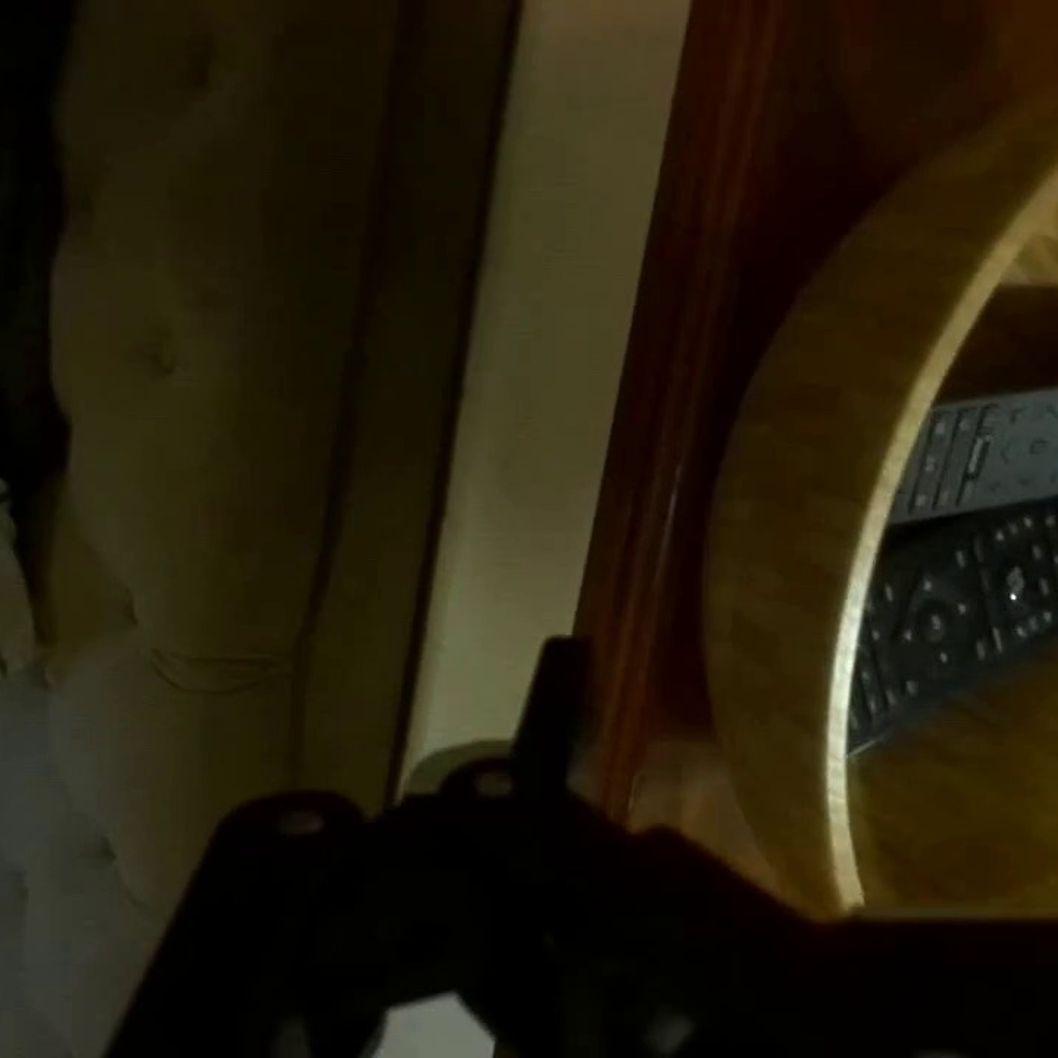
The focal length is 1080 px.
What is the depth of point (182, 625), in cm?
62.4
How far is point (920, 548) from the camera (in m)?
0.340
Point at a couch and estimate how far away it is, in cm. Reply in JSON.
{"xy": [275, 122], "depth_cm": 57.8}
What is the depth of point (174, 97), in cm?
61.7
